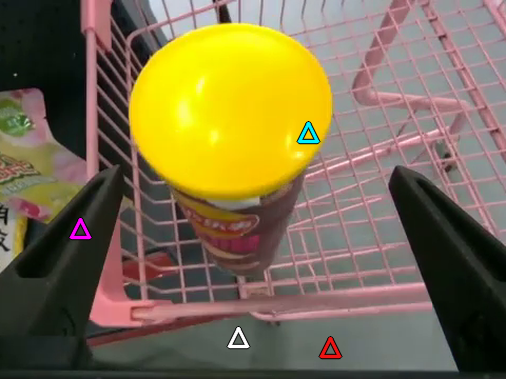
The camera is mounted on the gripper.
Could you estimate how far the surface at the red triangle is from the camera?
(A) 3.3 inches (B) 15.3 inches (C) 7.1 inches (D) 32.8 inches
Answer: D
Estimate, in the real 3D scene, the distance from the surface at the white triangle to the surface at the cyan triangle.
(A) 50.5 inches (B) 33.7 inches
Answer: B
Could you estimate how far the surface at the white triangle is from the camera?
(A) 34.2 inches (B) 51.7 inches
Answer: A
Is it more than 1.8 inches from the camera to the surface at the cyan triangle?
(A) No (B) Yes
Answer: B
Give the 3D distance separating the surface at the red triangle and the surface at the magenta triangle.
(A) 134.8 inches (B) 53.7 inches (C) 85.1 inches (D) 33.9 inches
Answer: D
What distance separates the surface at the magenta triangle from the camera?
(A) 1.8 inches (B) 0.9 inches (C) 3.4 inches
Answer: C
